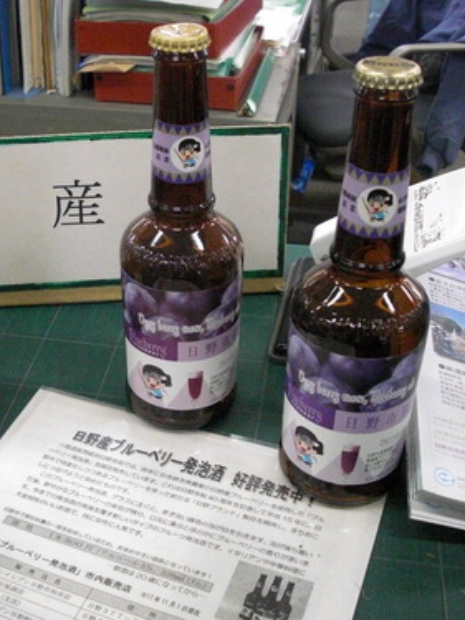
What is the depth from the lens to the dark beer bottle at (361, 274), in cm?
41.4
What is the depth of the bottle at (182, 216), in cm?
46.9
